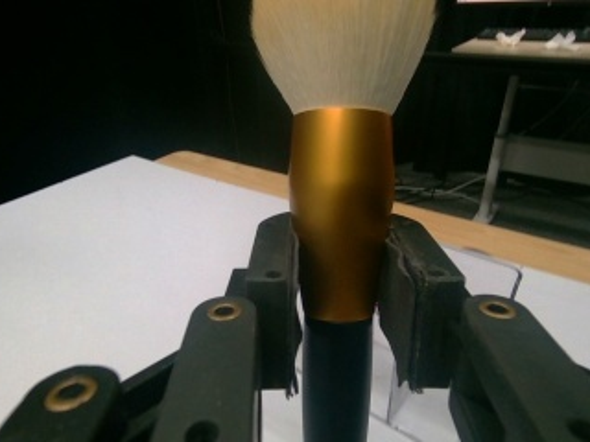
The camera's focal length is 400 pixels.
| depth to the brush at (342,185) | 8cm. |
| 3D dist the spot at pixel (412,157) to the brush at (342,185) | 209cm. |
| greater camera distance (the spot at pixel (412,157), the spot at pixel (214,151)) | The spot at pixel (412,157). |
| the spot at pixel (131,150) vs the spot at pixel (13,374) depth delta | 114cm. |
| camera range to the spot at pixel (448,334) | 7cm. |
